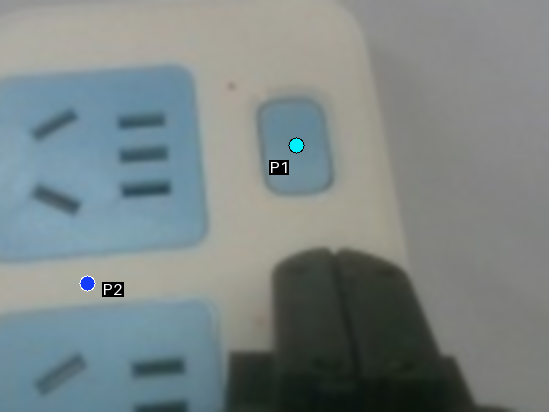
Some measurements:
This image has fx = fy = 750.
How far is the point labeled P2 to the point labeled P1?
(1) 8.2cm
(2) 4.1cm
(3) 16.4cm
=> 2
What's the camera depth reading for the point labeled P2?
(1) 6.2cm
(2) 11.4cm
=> 2
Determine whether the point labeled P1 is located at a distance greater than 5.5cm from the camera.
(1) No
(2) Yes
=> 2
